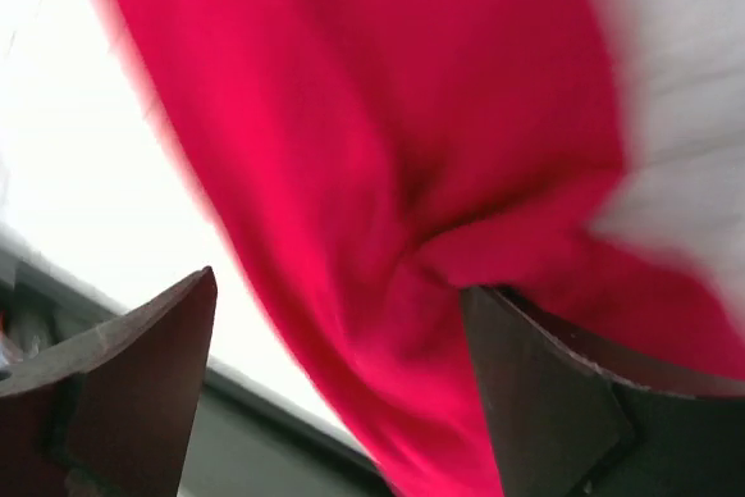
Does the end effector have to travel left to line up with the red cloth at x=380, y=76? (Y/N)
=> N.
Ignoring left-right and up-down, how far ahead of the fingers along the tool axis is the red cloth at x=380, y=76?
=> Estimated 4.4 cm.
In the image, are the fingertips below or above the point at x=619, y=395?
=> The fingertips appear above the point at x=619, y=395 in the image.
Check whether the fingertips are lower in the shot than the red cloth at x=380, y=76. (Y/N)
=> Y.
